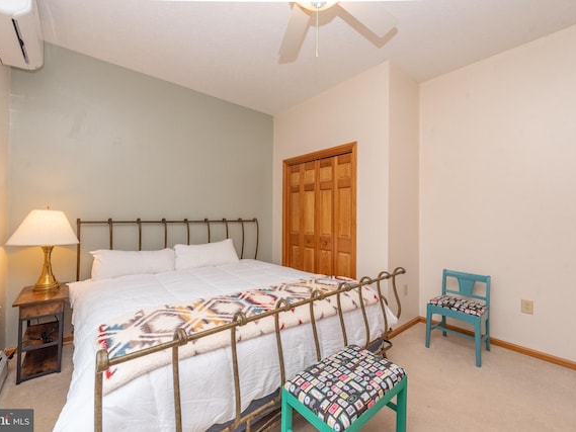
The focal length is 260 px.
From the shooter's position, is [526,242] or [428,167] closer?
[526,242]

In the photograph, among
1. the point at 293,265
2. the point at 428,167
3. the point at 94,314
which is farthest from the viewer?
the point at 293,265

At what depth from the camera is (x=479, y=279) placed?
265 centimetres

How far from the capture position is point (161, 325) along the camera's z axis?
130cm

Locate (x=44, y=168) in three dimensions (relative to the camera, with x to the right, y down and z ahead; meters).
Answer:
(-2.27, -0.44, 2.45)

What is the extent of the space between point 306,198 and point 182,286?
6.87ft

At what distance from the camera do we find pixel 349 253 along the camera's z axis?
3.11m

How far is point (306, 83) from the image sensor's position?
321cm

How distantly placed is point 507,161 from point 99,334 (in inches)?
137

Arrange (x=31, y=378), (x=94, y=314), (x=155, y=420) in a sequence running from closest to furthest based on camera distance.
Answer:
(x=155, y=420) < (x=94, y=314) < (x=31, y=378)

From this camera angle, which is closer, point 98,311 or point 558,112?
point 98,311

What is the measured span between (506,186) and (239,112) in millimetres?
3321

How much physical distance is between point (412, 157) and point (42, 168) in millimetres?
3790

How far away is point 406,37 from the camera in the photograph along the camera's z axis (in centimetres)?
237

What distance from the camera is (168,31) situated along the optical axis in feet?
7.51

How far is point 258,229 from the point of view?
4034mm

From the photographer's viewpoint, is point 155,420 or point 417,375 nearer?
point 155,420

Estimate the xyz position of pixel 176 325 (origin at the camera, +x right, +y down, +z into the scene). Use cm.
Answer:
(-55, 54, 130)

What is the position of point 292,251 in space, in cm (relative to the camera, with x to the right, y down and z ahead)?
(6, 53, 396)

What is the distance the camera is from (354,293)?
1964 mm

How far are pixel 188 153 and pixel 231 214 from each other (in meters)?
0.99

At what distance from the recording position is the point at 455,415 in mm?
1694

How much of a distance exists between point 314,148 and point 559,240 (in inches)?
103
